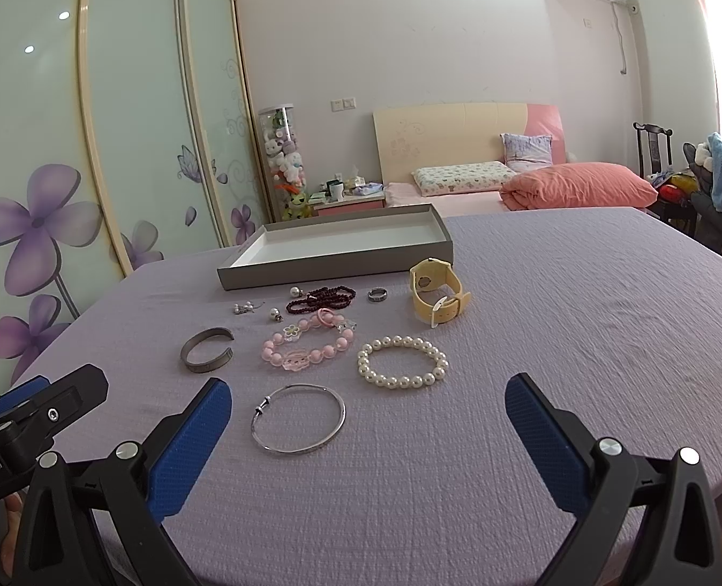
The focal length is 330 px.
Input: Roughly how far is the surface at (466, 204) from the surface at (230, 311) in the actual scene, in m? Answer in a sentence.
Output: The estimated distance from the surface at (230, 311) to the surface at (466, 204) is 1.551 m.
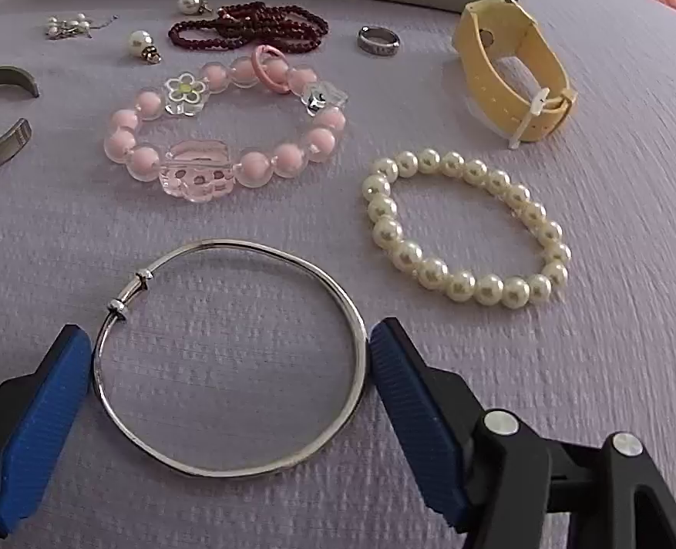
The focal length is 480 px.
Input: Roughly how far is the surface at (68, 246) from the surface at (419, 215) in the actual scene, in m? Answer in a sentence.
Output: The estimated distance from the surface at (419, 215) to the surface at (68, 246) is 0.116 m.
